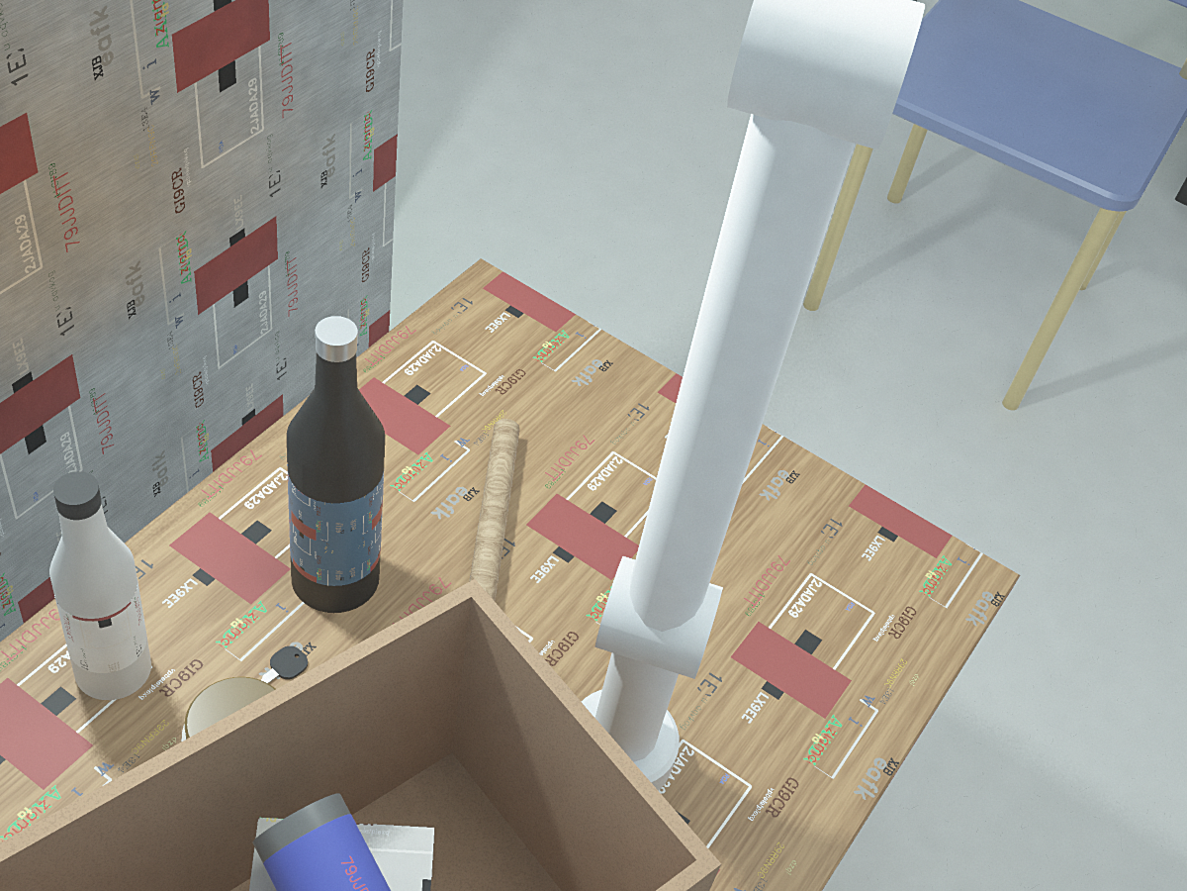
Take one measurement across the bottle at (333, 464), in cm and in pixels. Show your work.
Real span ≈ 7.3 cm
Edge pixels: (287, 464), (383, 464)
Span in pixels = 383 − 287 = 96 px
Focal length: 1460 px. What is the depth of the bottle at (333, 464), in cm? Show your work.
Distance from the camera = focal length × real span ÷ span in pixels = 1460 × 7.3 ÷ 96 = 111.0 cm
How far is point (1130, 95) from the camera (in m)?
2.295
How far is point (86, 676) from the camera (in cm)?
114.2
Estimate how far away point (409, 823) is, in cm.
112.7
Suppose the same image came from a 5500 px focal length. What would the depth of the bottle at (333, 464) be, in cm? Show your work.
Distance from the camera = focal length × real span ÷ span in pixels = 5500 × 7.3 ÷ 96 = 418.2 cm
